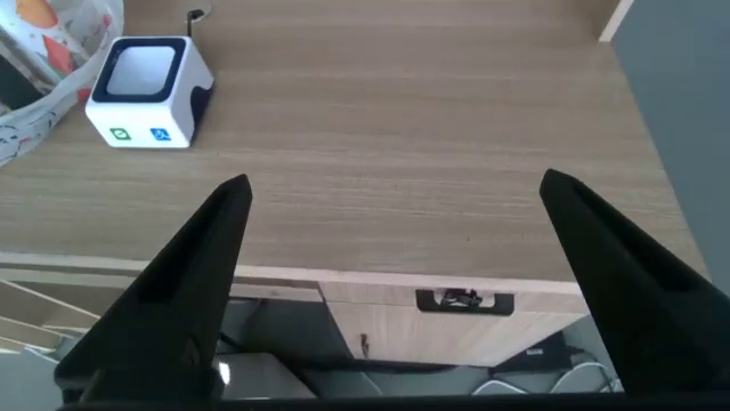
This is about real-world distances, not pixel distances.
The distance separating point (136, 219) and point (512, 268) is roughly 37.6 cm.
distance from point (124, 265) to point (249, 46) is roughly 34.8 cm
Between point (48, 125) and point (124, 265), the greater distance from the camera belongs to point (48, 125).
